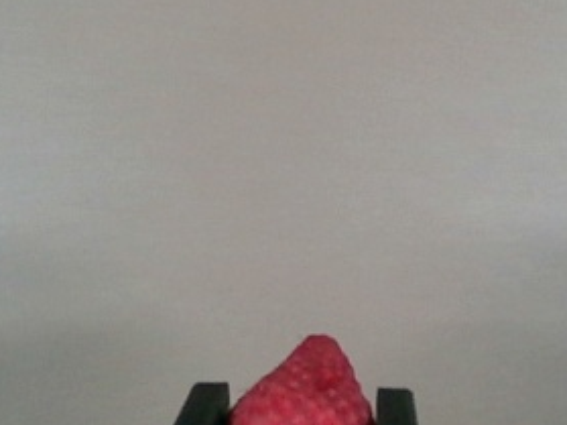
the surface at (224, 255) / the surface at (29, 243) distance: 81 millimetres
the surface at (92, 365) depth: 337 millimetres
the surface at (29, 243) distance to camera: 337 millimetres
the surface at (348, 255) z distance from camera: 337 millimetres
